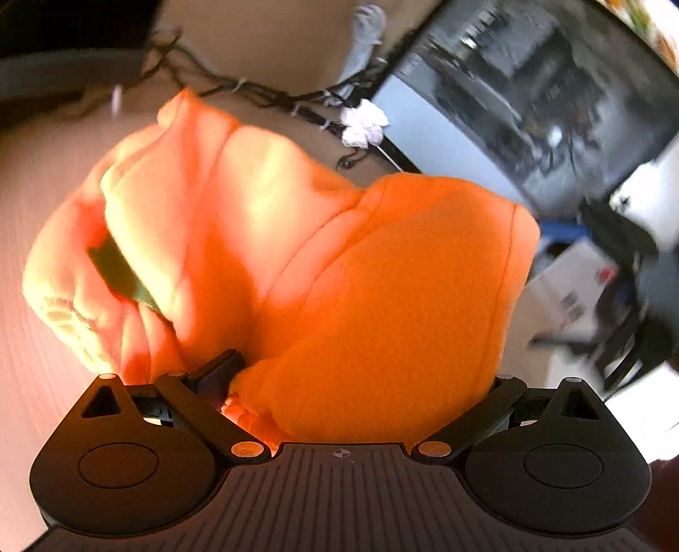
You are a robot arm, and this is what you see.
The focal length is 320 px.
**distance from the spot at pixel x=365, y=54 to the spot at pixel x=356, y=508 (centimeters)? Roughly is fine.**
53

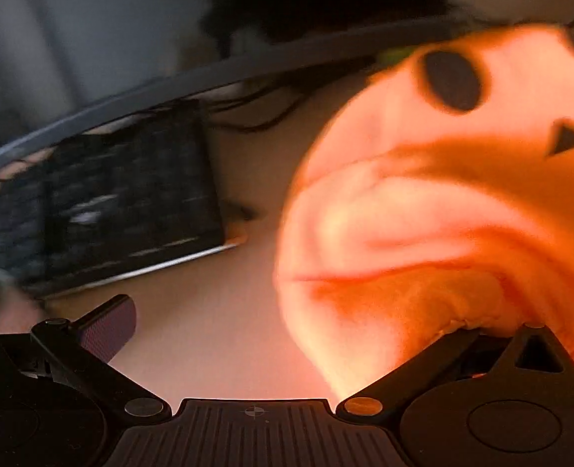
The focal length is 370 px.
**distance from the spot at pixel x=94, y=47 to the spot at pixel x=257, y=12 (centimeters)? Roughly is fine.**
12

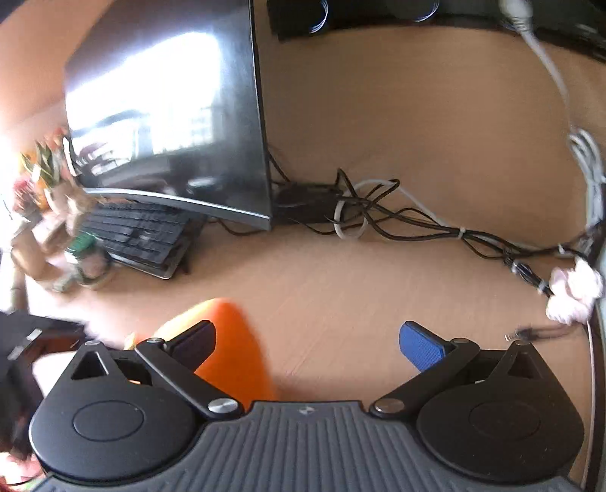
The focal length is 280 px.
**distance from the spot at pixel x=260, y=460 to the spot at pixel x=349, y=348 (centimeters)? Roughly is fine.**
21

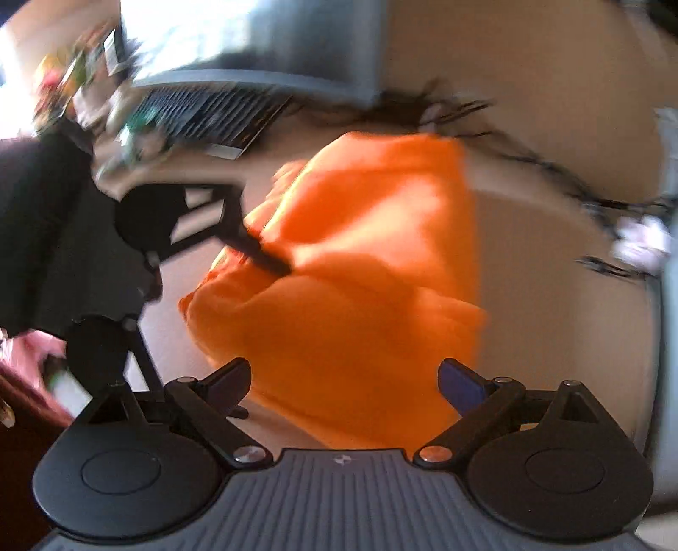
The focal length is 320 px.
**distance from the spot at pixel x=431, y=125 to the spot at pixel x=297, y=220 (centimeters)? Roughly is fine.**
27

